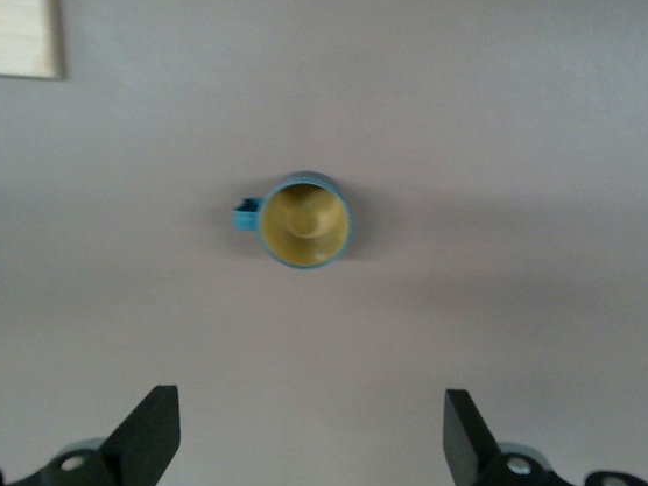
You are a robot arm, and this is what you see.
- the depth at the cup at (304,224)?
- The camera is 0.494 m from the cup at (304,224).
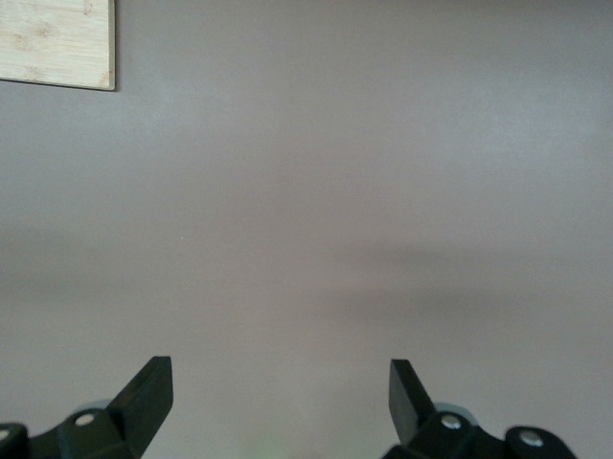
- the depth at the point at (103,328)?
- The camera is 0.578 m from the point at (103,328).
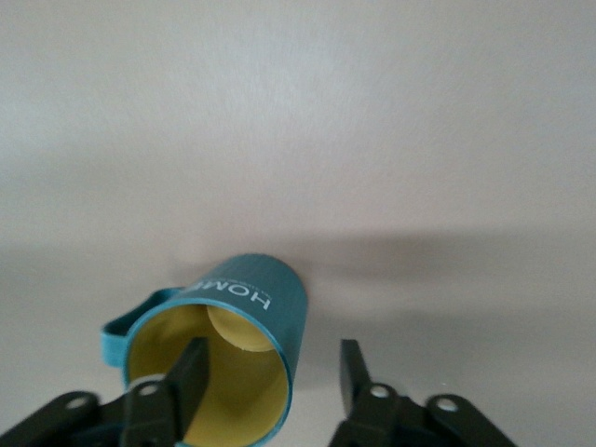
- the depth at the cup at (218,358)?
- The camera is 0.234 m from the cup at (218,358).
